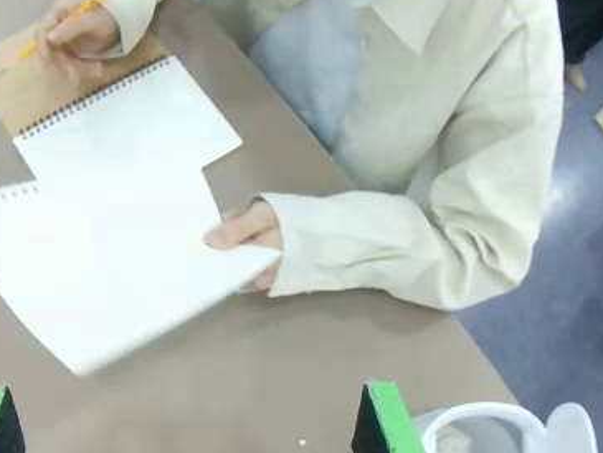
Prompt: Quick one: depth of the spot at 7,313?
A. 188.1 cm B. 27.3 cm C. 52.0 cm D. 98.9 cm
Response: C.

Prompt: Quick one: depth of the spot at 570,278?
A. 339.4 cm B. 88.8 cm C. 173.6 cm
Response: C.

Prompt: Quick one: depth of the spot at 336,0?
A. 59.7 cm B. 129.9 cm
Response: A.

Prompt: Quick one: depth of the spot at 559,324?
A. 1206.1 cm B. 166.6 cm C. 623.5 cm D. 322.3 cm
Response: B.

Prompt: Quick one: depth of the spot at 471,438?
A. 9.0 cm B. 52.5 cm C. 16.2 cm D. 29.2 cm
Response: B.

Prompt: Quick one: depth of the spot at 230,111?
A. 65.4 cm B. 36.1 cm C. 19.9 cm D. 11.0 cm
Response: A.

